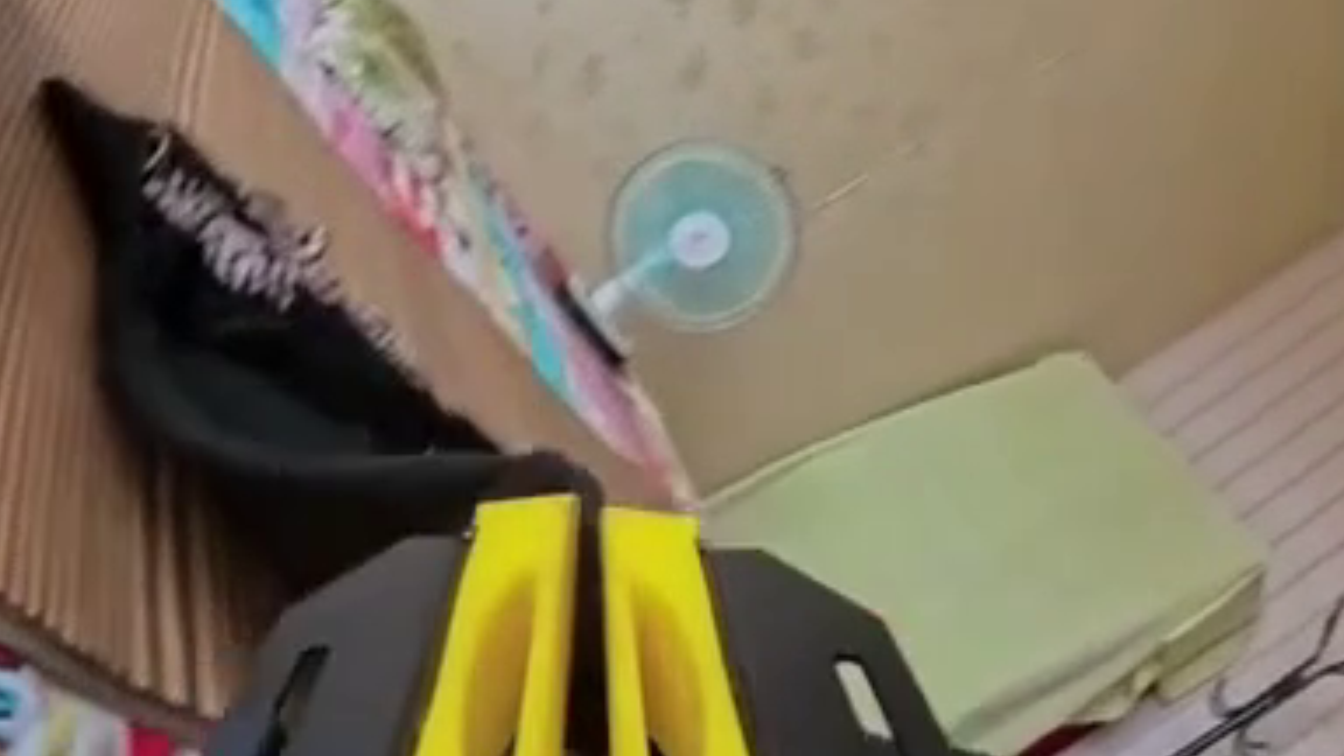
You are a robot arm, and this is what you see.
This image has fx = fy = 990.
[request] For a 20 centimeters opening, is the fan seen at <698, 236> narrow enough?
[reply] no
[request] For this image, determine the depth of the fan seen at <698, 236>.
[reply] approx. 80.1 inches
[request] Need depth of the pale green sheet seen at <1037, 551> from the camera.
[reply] approx. 106.4 inches
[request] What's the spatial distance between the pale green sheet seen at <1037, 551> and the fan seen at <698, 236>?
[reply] approx. 56.2 inches
